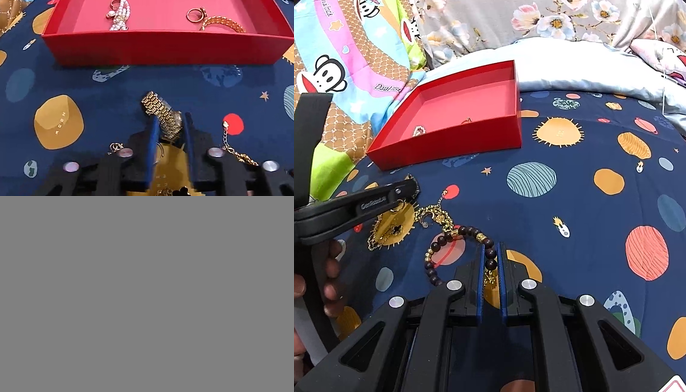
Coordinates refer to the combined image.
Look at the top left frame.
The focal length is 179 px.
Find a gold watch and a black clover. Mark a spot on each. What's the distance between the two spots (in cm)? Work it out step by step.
Gold watch: at (162, 112), depth ≈ 12.9 cm
Black clover: at (182, 195), depth ≈ 10.1 cm
Difference in the image plane ≈ 5.7 cm
Depth difference = 12.9 - 10.1 = 2.8 cm
Distance = √(difference in the image plane² + depth difference²) = √(5.7² + 2.8²) = 6.4 cm
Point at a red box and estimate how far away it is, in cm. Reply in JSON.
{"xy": [170, 48], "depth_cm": 14.6}
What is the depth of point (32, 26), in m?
0.191
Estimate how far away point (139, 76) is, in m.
0.157
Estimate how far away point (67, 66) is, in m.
0.154
